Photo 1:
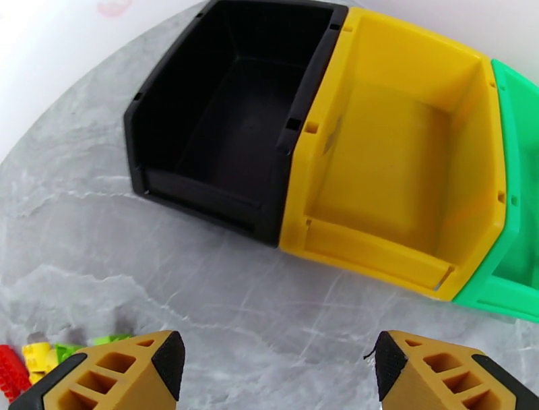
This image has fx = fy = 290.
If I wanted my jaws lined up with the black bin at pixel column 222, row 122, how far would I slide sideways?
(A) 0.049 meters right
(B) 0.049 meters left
B

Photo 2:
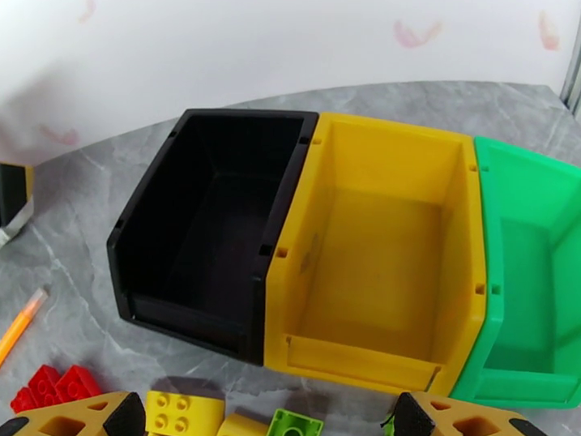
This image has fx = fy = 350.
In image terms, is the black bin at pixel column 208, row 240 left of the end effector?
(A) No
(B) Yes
B

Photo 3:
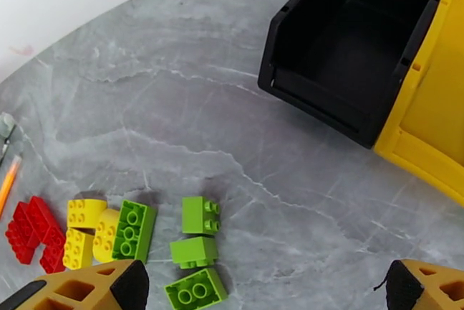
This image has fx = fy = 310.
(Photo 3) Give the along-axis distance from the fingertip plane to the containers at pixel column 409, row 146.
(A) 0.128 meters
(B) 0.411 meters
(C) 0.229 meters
A

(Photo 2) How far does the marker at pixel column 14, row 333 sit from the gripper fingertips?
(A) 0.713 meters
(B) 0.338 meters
B

